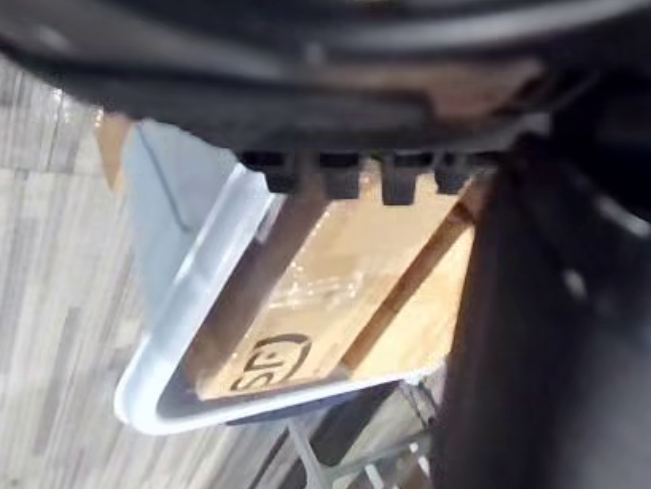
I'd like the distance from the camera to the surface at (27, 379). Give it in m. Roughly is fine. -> 1.29 m
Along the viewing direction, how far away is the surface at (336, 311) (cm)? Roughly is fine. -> 38 cm
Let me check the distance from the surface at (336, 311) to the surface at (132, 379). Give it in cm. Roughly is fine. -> 15 cm
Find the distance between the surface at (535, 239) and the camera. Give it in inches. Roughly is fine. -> 2 in
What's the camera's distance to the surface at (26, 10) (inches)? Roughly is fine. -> 2 in
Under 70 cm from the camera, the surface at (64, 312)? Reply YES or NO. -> NO
